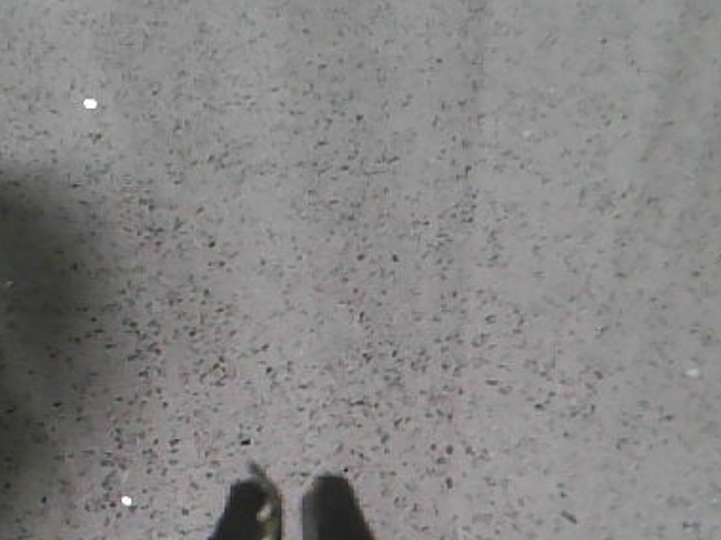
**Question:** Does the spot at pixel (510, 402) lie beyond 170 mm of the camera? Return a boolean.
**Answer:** true

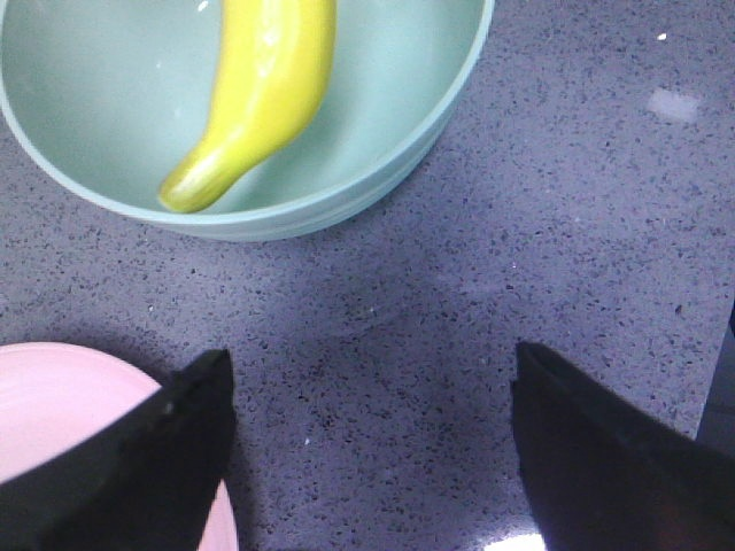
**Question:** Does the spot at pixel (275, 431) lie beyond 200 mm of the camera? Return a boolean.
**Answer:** true

